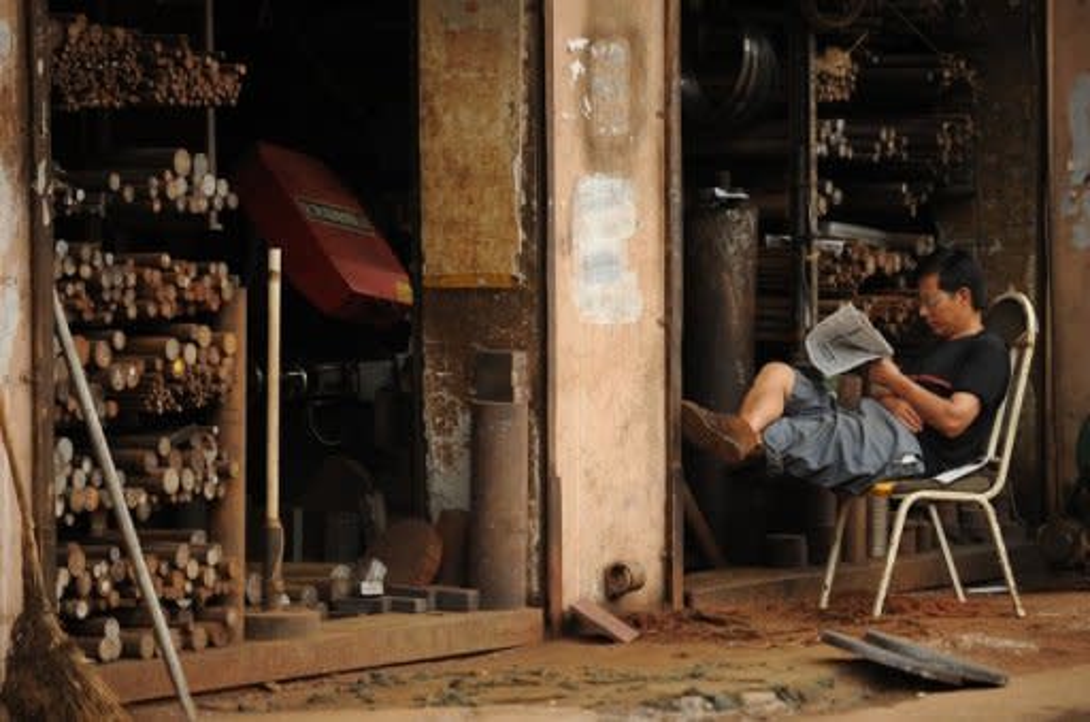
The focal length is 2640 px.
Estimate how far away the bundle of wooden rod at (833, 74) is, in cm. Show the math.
Opposite edges: (835, 46), (835, 102)
Physical size ≈ 31.3 cm
Size in the image = 102 - 46 = 56 px
Depth = focal length × physical size / size in the image = 2640 × 31.3 / 56 = 1475.6 cm
